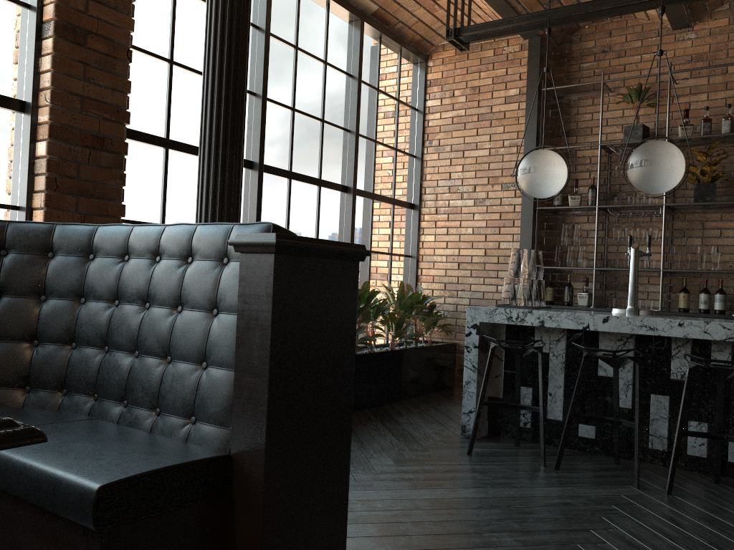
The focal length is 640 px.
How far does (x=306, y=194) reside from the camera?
5.34 metres

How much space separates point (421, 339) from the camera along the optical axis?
265 inches

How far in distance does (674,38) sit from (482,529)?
16.7ft

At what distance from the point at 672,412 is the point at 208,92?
317 cm

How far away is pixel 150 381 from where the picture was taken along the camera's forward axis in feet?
7.03

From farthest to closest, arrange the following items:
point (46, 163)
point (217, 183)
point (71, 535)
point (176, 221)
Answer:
point (176, 221), point (46, 163), point (217, 183), point (71, 535)

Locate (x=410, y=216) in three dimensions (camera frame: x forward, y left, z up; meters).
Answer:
(6.80, -0.46, 0.62)

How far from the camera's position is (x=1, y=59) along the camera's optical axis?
3275mm

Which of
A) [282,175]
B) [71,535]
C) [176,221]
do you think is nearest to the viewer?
[71,535]

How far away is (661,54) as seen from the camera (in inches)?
159

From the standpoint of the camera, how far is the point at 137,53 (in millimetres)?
3941

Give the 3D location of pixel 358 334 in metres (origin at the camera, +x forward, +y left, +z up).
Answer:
(5.00, 0.07, -0.47)

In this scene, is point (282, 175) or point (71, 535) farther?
point (282, 175)

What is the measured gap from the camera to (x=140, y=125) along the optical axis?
397cm

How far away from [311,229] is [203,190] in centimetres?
260

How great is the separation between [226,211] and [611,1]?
2997 mm

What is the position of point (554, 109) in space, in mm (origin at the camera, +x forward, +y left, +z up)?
(6457, -1904, 1678)

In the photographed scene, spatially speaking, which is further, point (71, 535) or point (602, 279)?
point (602, 279)

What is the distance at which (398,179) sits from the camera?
657cm

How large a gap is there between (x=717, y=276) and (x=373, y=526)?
4335mm

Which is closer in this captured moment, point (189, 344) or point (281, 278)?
point (281, 278)

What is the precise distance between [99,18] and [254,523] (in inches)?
116

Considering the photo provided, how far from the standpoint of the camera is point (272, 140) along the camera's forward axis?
4.98m
